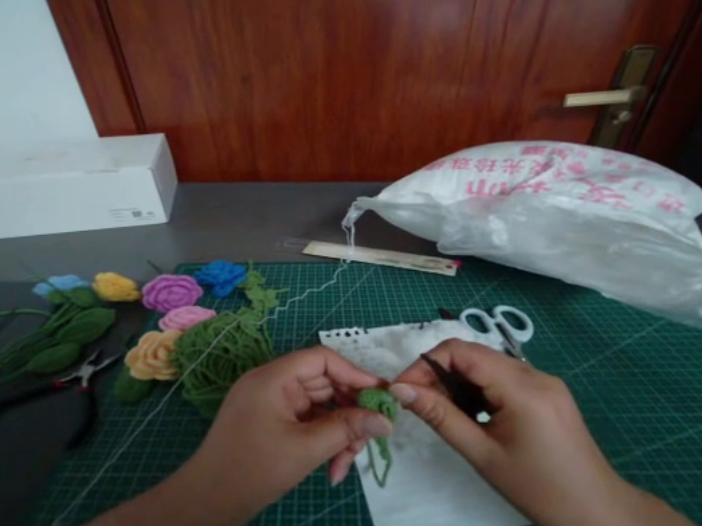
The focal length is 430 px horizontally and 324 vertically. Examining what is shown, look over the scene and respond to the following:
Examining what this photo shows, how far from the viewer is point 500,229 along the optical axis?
0.37 m

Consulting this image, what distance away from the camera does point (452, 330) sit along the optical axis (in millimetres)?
398

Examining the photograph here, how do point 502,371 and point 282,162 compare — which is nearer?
point 502,371

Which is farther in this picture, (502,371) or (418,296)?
(418,296)

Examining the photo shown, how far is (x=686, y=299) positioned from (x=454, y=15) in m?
0.64

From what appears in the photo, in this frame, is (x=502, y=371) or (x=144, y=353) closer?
(x=502, y=371)

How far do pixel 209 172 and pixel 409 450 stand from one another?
739 millimetres

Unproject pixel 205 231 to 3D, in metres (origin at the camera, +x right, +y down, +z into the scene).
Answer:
(-0.227, -0.064, 0.643)

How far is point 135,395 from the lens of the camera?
36.2cm

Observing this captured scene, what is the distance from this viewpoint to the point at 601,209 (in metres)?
0.38

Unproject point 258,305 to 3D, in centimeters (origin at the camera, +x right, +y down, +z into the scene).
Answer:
(-10.1, 6.1, 46.5)

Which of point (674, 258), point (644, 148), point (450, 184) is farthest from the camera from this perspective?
point (644, 148)

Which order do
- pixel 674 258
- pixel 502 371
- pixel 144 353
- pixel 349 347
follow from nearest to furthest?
pixel 502 371
pixel 674 258
pixel 144 353
pixel 349 347

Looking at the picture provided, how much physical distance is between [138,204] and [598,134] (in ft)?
2.68

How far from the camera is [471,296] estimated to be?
50.0cm

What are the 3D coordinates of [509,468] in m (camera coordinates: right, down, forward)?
(0.071, 0.123, 0.215)

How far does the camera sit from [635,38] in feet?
2.19

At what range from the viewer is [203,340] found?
0.34 meters

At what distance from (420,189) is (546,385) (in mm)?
313

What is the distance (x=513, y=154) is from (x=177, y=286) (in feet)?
1.36

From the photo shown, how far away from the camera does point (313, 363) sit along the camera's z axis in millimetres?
252

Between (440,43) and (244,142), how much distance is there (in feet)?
1.35

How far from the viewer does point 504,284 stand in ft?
1.71
